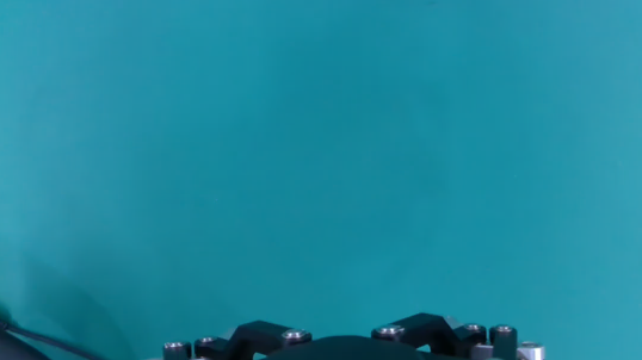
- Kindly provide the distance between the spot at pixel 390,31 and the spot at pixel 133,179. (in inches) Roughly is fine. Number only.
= 9
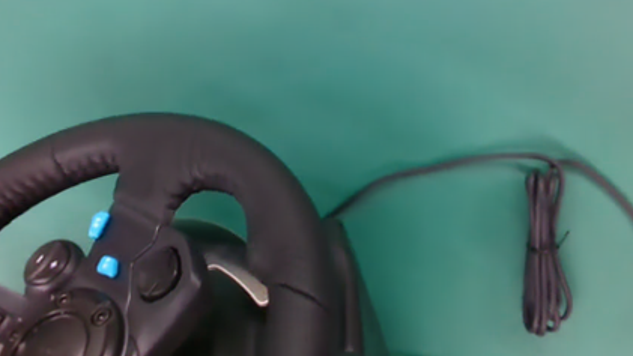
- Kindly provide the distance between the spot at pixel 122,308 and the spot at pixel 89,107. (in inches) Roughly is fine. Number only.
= 8
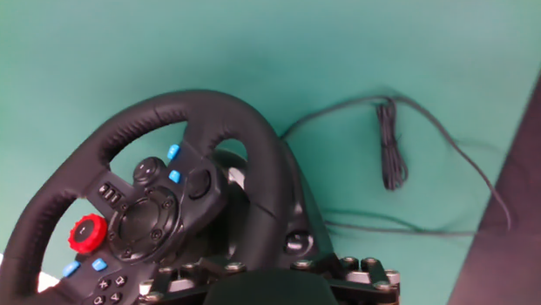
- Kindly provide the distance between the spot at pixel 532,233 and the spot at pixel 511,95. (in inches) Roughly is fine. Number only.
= 6
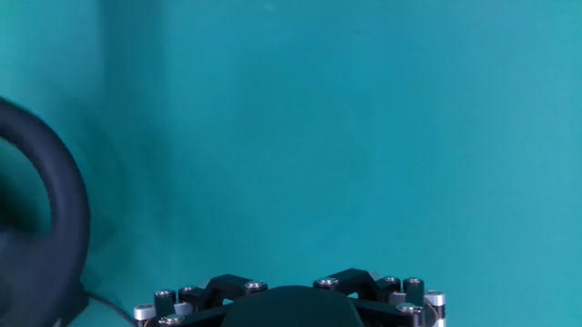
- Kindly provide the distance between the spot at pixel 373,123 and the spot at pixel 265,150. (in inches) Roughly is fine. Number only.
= 5
